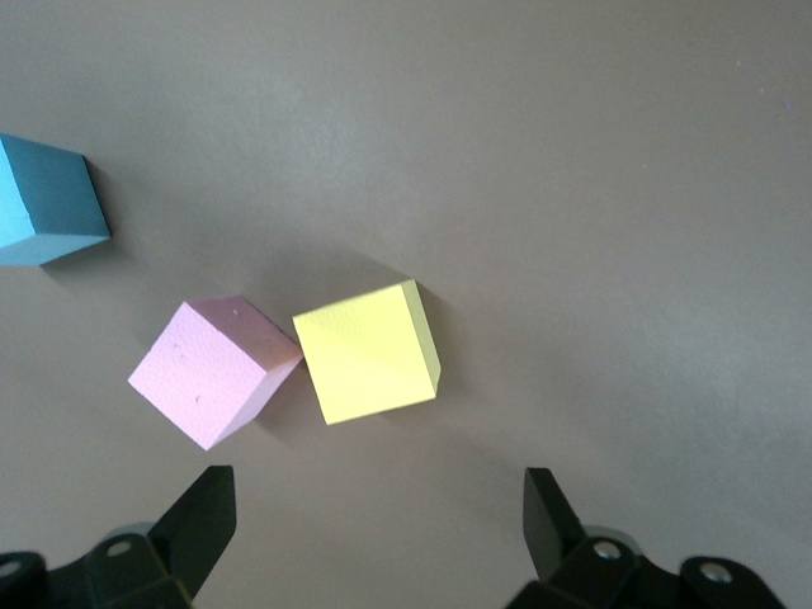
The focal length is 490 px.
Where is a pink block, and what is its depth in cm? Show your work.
Pixel: (218, 362)
Opposite edges: (169, 418), (259, 313)
Size in pixels = √((259 - 169)² + (418 - 313)²) = 138 px
Physical size ≈ 8.2 cm
Distance = focal length × physical size / size in pixels = 490 × 8.2 / 138 = 29.1 cm
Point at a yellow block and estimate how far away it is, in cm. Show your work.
Pixel: (368, 345)
Opposite edges: (353, 298), (388, 408)
Size in pixels = √((388 - 353)² + (408 - 298)²) = 115 px
Physical size ≈ 6.0 cm
Distance = focal length × physical size / size in pixels = 490 × 6.0 / 115 = 25.6 cm
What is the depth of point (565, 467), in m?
0.309
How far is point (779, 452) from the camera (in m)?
0.291
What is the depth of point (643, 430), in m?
0.300
